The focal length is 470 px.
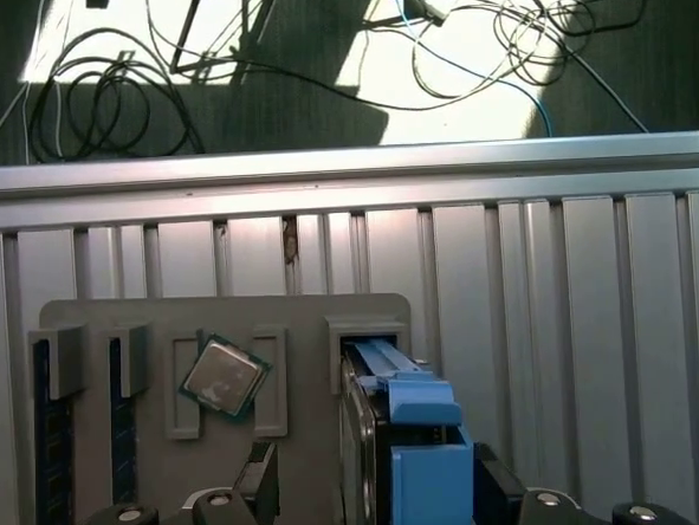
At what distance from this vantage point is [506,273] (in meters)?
0.28

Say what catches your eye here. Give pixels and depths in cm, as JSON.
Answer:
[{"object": "ribbed metal table", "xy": [583, 293], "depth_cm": 28.2}, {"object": "disk", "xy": [418, 419], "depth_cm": 11.6}, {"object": "square chip", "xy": [221, 374], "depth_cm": 24.8}, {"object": "grey tray", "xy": [146, 323], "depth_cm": 25.7}]

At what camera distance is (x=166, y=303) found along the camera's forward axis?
0.26 meters

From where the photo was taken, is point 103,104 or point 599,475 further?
point 103,104

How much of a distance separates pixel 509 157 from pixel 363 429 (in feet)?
0.69

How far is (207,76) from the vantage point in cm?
112.3

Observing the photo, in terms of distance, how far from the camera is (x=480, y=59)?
1173 millimetres

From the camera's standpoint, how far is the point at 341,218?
276mm

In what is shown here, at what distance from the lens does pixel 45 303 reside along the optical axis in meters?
0.27

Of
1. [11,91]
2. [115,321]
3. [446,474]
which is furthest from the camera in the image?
[11,91]

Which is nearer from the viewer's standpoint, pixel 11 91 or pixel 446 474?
pixel 446 474

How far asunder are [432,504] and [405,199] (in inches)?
7.57

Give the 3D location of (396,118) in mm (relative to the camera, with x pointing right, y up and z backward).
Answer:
(116, 351, -1154)

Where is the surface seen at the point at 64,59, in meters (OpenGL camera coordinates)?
(-0.676, 0.481, -1.108)

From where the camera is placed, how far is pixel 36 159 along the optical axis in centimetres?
109.5

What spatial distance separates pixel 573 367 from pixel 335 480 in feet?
0.51

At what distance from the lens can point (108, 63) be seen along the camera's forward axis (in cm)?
111.2

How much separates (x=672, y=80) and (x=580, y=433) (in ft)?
4.17
